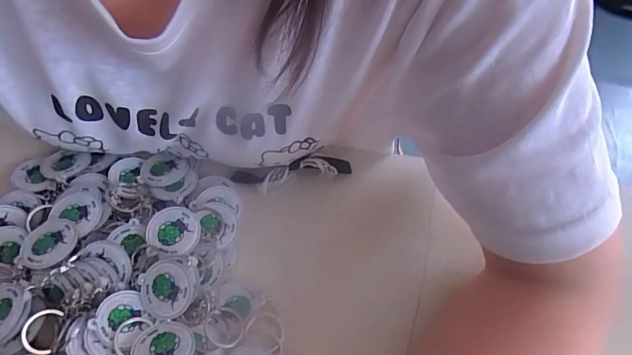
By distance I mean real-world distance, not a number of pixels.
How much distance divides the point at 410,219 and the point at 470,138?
0.359 ft

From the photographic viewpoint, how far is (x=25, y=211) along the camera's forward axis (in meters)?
0.289

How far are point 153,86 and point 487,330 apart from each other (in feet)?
0.746

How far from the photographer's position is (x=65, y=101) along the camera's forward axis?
250mm

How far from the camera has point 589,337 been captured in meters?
0.212

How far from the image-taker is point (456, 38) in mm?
205

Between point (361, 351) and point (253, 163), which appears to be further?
point (253, 163)

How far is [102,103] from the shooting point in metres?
0.256

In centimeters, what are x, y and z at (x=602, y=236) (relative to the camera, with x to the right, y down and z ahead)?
(14.4, 3.0, 21.7)

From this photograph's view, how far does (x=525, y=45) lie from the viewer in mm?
194

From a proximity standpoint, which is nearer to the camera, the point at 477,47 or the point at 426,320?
the point at 477,47

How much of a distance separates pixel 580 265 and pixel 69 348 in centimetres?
27.9

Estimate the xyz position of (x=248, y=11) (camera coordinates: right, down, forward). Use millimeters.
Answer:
(-34, -83, 215)

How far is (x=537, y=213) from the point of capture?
0.718 feet

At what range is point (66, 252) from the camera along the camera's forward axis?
0.848 ft

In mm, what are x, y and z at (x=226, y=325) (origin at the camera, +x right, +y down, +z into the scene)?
(-55, 91, 266)

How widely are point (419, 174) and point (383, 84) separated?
110 millimetres

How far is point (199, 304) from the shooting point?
26.4 centimetres

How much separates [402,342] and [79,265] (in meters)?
0.204

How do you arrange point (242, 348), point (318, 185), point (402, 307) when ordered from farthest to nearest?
point (318, 185), point (402, 307), point (242, 348)

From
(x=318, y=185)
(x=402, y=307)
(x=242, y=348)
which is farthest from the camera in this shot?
(x=318, y=185)

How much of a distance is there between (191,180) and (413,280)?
6.77 inches

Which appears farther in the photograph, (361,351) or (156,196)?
(156,196)
